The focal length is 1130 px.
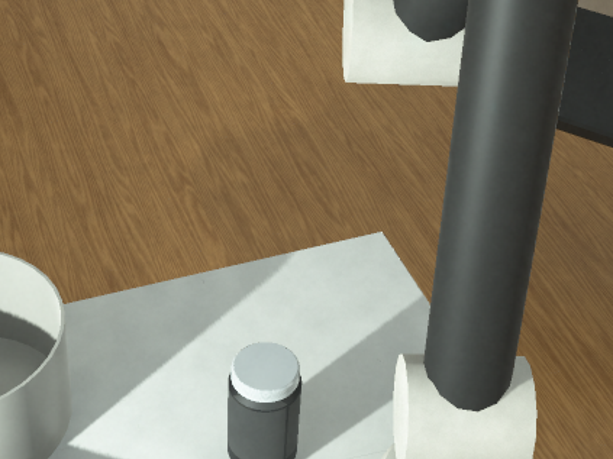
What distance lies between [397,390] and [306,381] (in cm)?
18.3

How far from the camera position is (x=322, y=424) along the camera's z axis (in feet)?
3.458

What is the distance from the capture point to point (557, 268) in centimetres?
242.5

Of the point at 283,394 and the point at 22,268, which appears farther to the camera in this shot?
the point at 22,268

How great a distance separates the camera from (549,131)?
0.755 meters

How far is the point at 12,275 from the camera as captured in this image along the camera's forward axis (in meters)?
1.050

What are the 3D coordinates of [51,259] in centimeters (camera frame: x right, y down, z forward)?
(-53.3, 6.4, 236.5)

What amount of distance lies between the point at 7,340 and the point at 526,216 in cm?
56.5

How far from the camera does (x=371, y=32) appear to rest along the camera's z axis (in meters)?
0.807

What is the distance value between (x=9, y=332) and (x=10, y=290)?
0.193 ft

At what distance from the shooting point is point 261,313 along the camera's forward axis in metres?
1.159

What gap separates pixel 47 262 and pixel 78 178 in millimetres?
283

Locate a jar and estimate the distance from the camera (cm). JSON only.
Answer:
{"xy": [264, 409], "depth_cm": 94.1}

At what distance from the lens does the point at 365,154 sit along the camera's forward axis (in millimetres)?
2697

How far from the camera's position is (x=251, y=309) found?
1.163 m

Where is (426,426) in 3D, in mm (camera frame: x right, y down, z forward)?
(92, 150, 863)
